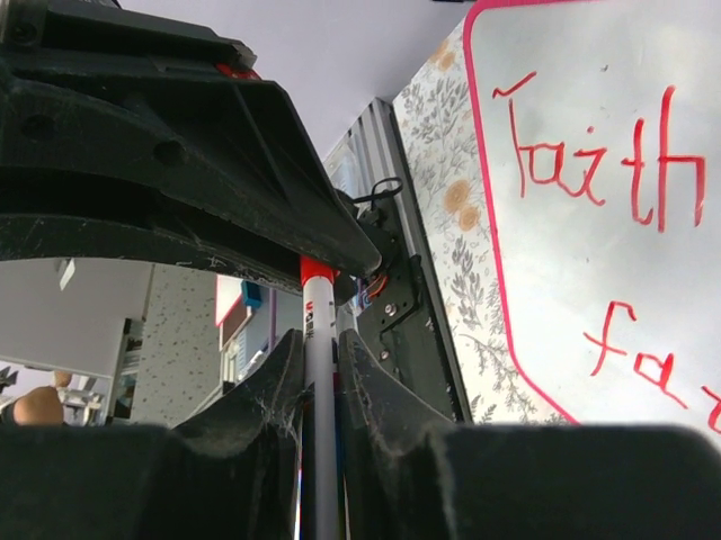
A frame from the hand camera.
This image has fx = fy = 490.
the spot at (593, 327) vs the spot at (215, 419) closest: the spot at (215, 419)
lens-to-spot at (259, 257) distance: 0.169 m
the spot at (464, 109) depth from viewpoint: 0.608 m
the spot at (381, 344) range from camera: 0.599 m
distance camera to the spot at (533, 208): 0.288 m
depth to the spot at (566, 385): 0.343 m
